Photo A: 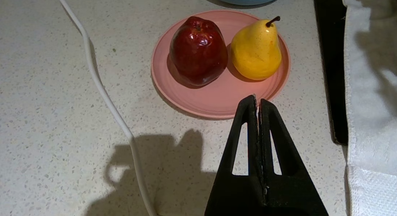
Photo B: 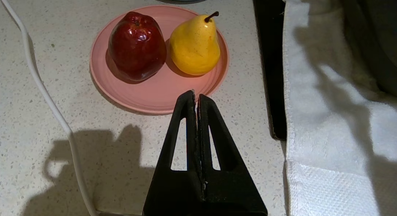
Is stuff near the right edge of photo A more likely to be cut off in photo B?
no
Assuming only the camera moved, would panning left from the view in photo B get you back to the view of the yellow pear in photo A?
yes
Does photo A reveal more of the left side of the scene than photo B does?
yes
